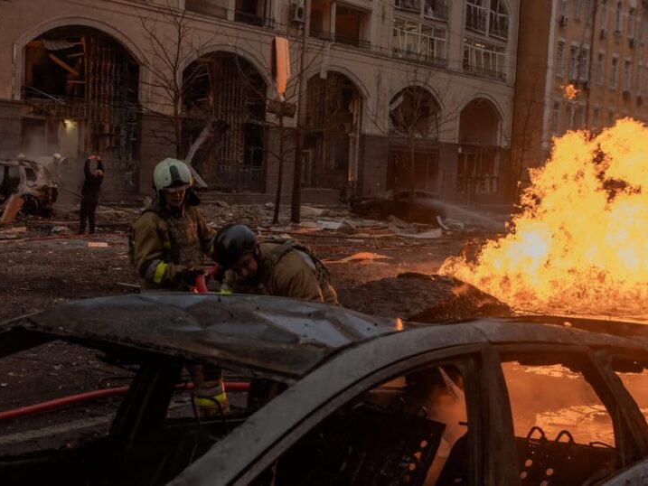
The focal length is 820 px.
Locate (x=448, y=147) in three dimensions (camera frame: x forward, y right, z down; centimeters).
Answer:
(4477, 675, -517)

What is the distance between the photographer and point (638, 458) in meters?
2.96

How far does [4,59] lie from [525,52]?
32.9m

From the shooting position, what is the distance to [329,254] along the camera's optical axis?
18.4 meters

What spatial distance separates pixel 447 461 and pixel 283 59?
20245 mm

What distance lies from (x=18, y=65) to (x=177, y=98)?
271 inches

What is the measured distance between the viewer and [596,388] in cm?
301

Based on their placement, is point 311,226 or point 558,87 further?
point 558,87

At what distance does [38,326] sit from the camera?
2.61 m

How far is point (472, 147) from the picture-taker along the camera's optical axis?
155 ft

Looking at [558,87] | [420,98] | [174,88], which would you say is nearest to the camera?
[174,88]

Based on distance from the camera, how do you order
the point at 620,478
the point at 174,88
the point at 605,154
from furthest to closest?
the point at 174,88 → the point at 605,154 → the point at 620,478

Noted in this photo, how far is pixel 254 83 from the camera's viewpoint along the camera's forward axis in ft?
114

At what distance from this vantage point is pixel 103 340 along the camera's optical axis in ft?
8.26

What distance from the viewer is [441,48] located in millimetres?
43504

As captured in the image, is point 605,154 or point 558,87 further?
point 558,87

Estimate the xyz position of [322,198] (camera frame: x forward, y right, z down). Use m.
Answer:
(37.23, -0.09, -2.03)

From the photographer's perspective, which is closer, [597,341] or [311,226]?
[597,341]

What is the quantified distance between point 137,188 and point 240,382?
2388cm

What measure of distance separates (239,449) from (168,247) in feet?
13.3

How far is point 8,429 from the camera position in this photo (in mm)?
5609

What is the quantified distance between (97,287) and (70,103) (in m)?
18.4

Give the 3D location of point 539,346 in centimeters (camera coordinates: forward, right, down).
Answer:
(278, 72, 35)
